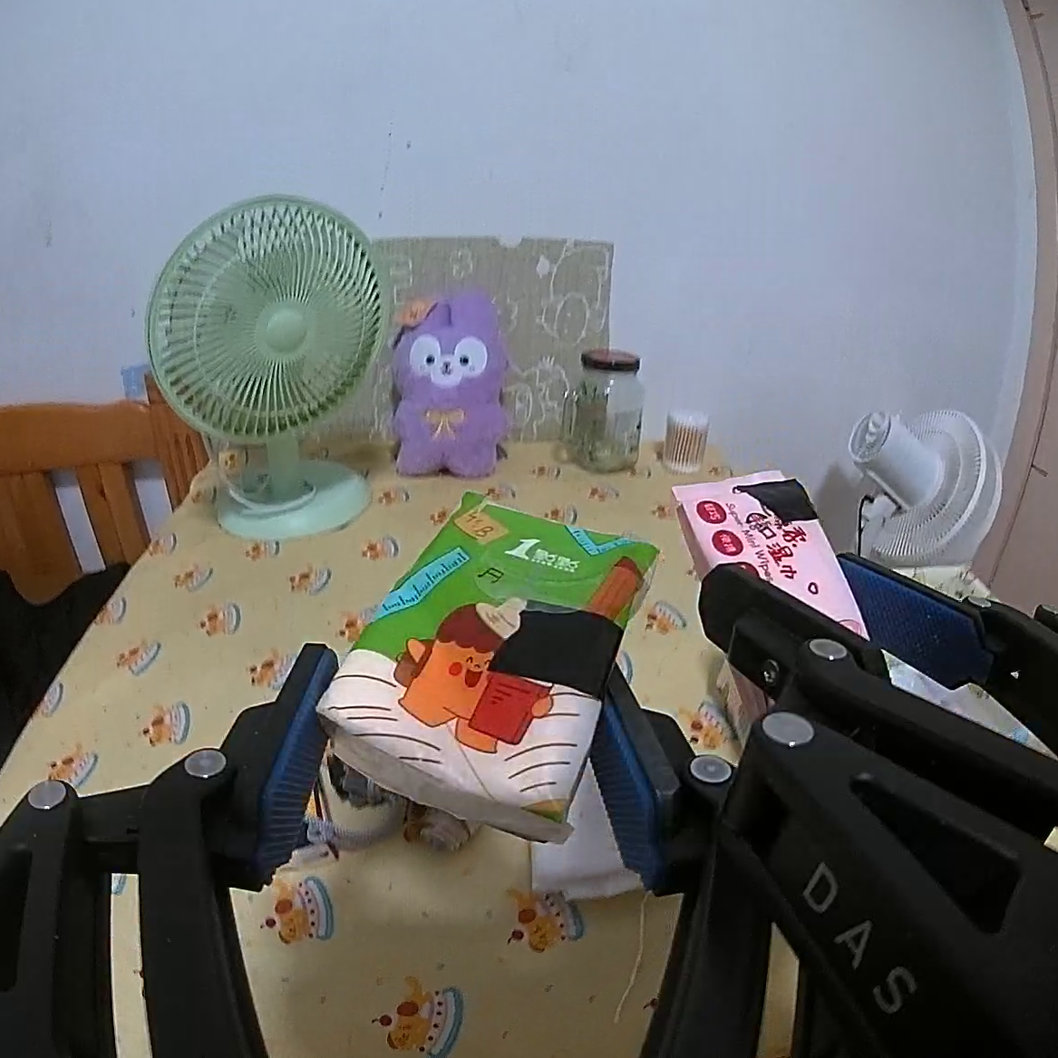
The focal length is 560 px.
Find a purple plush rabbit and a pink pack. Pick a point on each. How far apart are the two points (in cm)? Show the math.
Purple plush rabbit: pixel (449, 360), depth ~ 64.0 cm
Pink pack: pixel (756, 519), depth ~ 13.4 cm
Gap in the image plane ~ 20.1 cm
Depth gap = 64.0 - 13.4 = 50.6 cm
Total distance = sqrt(gap in the image plane**2 + depth gap**2) = sqrt(20.1**2 + 50.6**2) = 54.4 cm
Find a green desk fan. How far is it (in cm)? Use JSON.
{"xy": [267, 311], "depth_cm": 40.6}
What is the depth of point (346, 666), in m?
0.11
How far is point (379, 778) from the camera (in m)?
0.10
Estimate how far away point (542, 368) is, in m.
0.74
